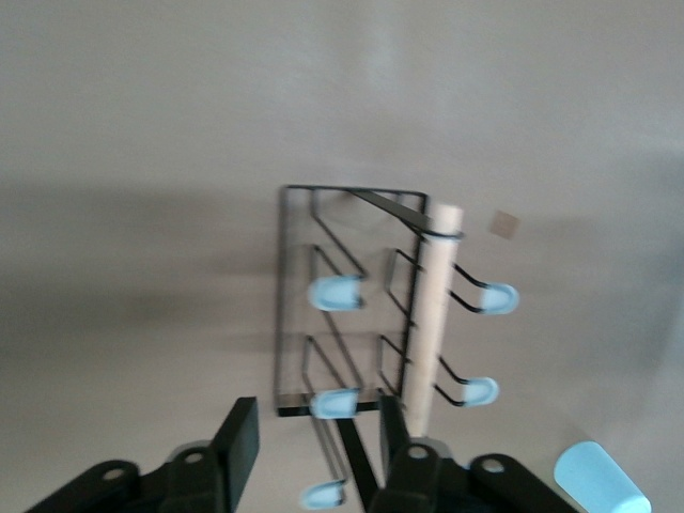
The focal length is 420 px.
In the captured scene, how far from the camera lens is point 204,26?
12.24 inches

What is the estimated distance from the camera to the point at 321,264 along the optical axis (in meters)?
0.387

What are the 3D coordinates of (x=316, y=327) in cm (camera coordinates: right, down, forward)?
(-2.8, 6.5, 40.5)

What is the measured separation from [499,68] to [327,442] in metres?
0.410

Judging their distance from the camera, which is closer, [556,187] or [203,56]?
[203,56]

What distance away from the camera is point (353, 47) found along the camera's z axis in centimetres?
34.0

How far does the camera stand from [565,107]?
1.307 ft

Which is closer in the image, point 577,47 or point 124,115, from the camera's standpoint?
point 124,115

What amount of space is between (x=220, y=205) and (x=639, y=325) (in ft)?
1.664

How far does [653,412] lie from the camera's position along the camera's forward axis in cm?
55.5

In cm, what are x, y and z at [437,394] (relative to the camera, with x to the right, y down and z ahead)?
(10.3, 15.0, 46.2)

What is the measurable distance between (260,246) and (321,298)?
0.521 ft

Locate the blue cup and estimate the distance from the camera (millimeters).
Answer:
(601, 481), 496 millimeters

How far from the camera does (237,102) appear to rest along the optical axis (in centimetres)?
33.2

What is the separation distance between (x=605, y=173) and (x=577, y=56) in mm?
123

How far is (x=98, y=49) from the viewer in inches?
11.81

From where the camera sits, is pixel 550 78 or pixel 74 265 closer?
pixel 74 265

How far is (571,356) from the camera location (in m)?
0.493
